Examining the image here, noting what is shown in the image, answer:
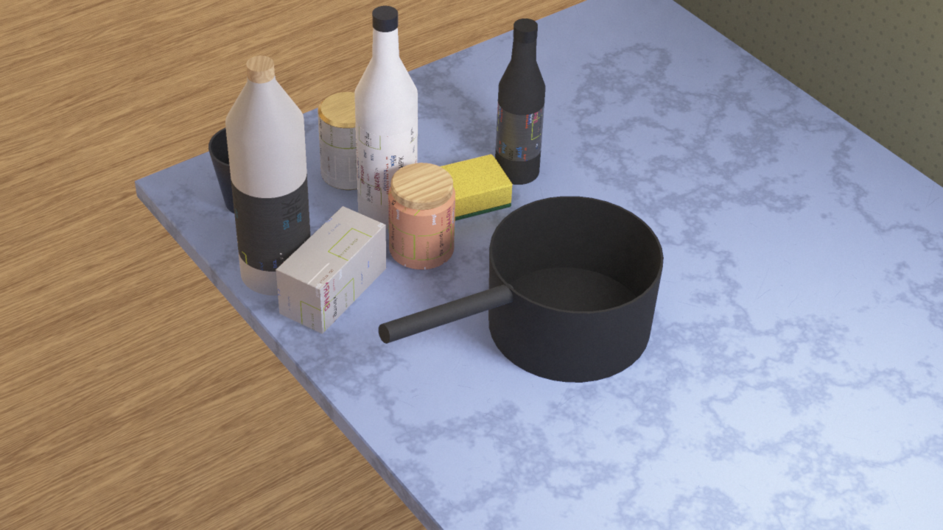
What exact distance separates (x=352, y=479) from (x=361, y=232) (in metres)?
1.01

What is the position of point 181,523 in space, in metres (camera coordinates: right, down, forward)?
(-0.503, 0.448, 2.699)

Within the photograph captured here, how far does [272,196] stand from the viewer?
1.78 meters

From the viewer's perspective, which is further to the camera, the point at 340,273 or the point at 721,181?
the point at 721,181

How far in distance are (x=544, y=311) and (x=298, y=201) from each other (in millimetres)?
320

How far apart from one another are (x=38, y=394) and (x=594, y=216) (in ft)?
4.74

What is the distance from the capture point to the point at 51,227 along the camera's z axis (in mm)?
3250

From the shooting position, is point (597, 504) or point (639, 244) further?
point (639, 244)

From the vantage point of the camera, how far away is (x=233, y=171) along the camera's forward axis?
1779 mm

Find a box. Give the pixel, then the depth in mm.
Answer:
[331, 269], 1813 mm

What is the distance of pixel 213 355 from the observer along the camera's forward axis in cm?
299.3

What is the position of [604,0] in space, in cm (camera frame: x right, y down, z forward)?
(20.3, -40.4, 237.7)

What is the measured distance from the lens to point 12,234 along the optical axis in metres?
3.23

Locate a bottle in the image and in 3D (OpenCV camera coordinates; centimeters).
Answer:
(267, 176), at (-23.1, -10.0, 175.7)

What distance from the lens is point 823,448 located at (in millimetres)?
1729

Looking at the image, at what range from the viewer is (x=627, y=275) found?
1893mm

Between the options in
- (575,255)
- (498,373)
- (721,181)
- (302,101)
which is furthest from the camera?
(302,101)

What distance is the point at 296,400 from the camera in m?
2.91

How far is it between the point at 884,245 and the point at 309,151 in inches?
29.97
